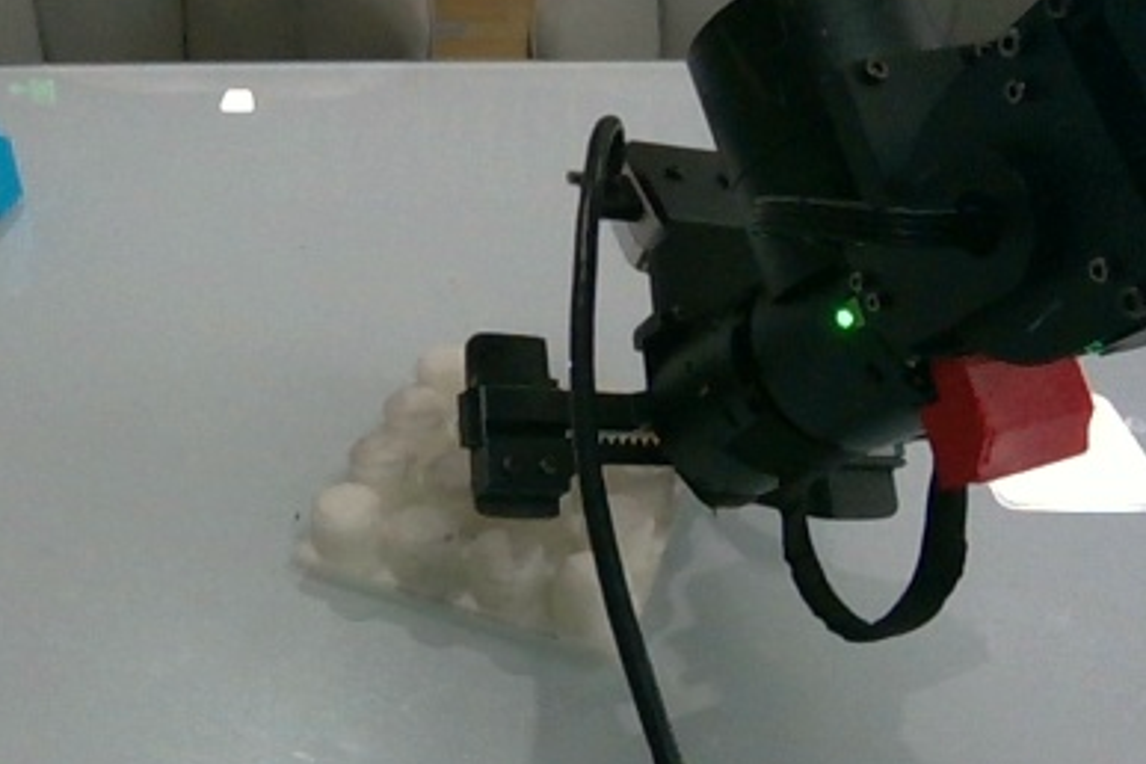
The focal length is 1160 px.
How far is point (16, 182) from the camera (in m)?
0.674
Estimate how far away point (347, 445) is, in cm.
46.5
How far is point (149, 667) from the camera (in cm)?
41.2
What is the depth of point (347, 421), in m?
0.472
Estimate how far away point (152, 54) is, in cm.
114.3
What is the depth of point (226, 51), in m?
1.090
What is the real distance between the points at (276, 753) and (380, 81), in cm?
74.6
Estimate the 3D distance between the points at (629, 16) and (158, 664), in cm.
73.5
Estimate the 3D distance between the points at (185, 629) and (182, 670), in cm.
2.0
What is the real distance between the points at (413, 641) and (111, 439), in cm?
18.1
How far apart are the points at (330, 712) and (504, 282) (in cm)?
28.6
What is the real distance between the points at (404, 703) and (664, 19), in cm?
74.3
